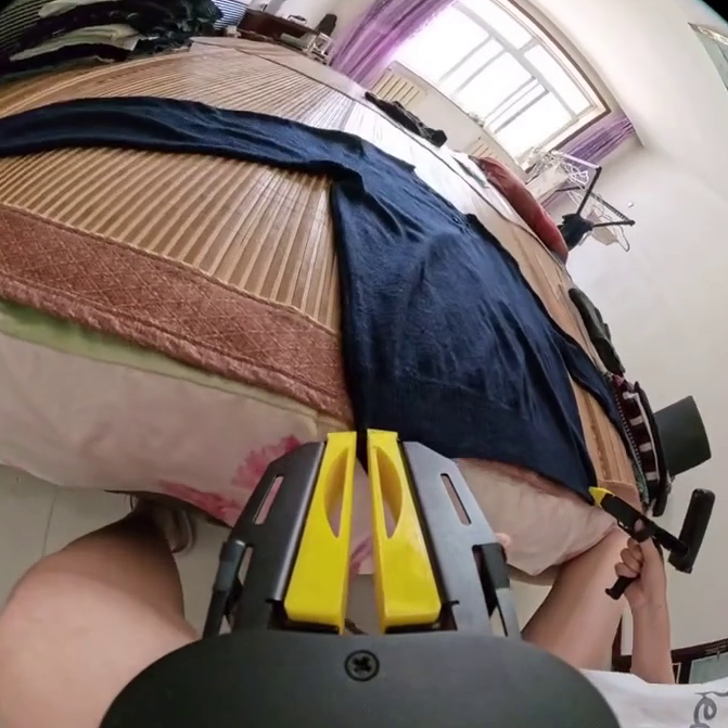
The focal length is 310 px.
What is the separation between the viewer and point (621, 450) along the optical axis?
0.725m

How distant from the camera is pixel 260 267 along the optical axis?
25.9 centimetres

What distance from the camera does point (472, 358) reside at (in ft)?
1.294

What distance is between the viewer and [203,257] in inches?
8.85

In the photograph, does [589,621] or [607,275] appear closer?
[589,621]

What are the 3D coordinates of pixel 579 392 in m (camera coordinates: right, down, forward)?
(0.618, 0.052, 0.753)

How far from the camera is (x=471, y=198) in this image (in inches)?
41.98

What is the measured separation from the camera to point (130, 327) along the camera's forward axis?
161mm

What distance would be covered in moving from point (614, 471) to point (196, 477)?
0.947 meters

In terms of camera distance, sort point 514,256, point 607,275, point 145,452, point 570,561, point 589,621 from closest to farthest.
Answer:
1. point 145,452
2. point 589,621
3. point 570,561
4. point 514,256
5. point 607,275

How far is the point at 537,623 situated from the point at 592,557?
205 millimetres

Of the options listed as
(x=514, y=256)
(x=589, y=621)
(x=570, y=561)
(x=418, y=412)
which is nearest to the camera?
(x=418, y=412)

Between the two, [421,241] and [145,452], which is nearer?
[145,452]

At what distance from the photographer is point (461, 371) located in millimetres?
363

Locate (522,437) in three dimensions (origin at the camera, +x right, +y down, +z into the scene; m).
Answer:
(0.218, 0.092, 0.378)

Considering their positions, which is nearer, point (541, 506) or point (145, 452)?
point (145, 452)

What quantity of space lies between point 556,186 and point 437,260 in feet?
13.428

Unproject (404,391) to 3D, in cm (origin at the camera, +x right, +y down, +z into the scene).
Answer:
(3.7, 2.4, 28.0)

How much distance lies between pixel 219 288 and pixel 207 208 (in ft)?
0.358

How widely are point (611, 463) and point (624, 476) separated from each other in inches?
4.29

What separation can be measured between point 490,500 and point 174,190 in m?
0.481

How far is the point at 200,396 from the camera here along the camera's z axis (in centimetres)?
18.5

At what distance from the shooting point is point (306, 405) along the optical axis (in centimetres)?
22.0
